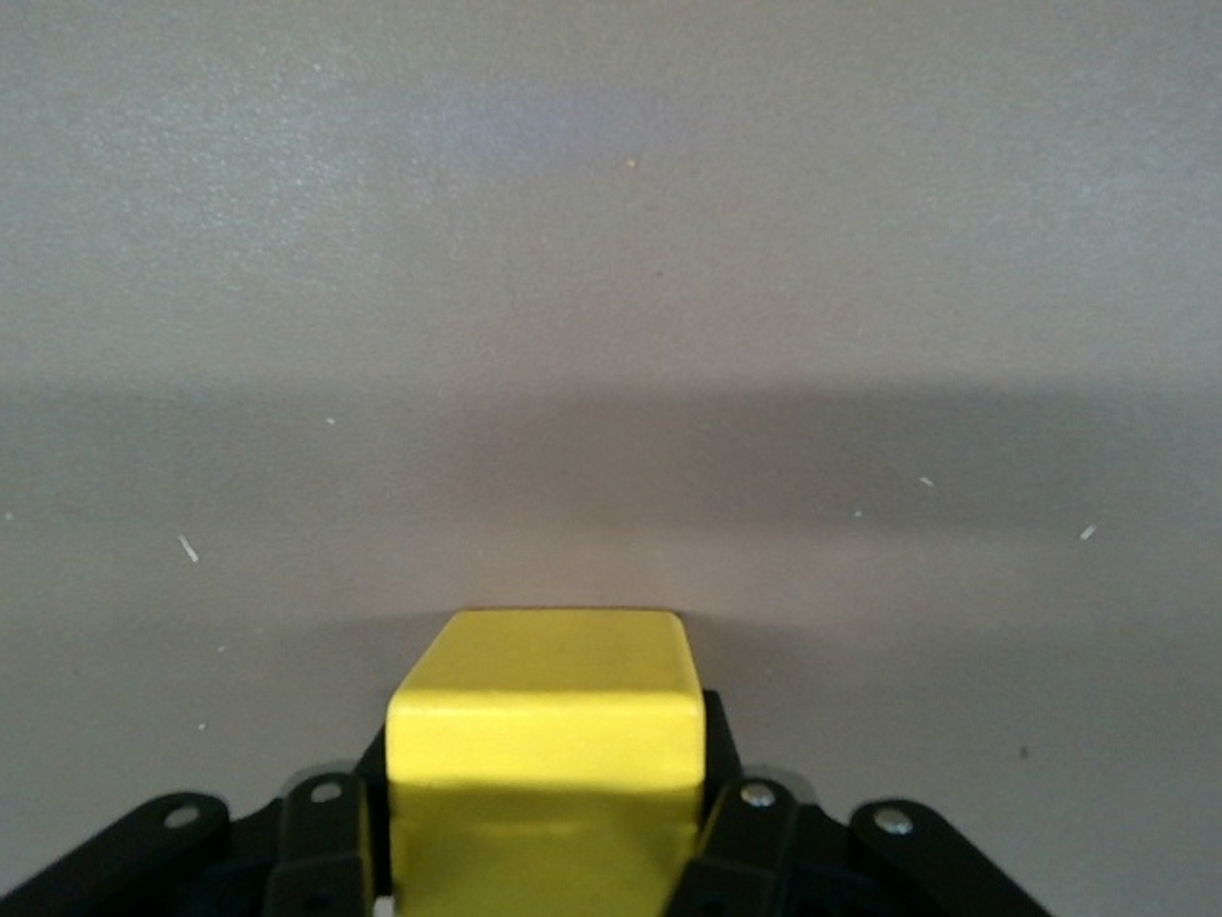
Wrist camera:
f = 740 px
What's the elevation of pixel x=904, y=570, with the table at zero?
0.0 cm

